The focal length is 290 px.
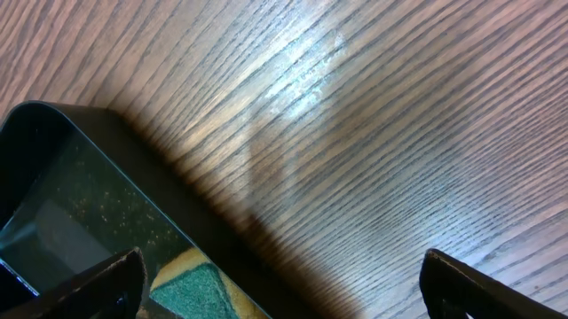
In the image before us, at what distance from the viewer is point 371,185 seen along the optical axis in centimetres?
16.7

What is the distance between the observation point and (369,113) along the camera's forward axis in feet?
0.515

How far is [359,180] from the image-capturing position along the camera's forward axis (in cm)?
16.7

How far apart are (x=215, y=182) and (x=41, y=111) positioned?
0.329 ft

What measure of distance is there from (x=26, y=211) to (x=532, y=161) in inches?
13.10

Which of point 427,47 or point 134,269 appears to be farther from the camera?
point 427,47

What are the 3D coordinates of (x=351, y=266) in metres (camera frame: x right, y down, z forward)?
(0.045, 0.069, 0.182)

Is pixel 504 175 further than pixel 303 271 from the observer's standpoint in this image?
No

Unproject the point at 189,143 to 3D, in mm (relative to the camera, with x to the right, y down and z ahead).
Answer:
(-58, -10, 180)

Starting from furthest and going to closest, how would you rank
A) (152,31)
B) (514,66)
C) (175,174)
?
1. (175,174)
2. (152,31)
3. (514,66)

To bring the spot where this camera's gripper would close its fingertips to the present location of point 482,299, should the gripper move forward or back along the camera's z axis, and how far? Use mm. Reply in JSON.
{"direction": "back", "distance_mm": 29}

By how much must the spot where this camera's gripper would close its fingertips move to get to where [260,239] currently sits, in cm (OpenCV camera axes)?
(-1.4, 1.9, 9.4)

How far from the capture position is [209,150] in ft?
0.588

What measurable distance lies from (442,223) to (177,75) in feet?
0.584

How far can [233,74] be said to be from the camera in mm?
165

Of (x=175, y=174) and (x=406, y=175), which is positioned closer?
(x=406, y=175)

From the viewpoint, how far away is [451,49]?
0.142m

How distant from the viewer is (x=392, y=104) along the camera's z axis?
0.154m

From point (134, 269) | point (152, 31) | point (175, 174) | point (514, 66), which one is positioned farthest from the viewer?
point (175, 174)

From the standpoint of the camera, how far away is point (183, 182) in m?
0.187

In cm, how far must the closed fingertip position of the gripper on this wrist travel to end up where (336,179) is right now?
8.5

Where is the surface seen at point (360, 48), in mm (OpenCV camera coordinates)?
(41, -57, 150)

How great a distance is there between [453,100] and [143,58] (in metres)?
0.176

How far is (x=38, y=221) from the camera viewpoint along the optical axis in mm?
216

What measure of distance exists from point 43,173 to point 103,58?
0.097 m

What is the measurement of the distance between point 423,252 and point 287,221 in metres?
0.084

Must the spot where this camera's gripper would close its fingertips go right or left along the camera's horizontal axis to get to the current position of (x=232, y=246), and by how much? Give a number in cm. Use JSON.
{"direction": "left", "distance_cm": 3.0}
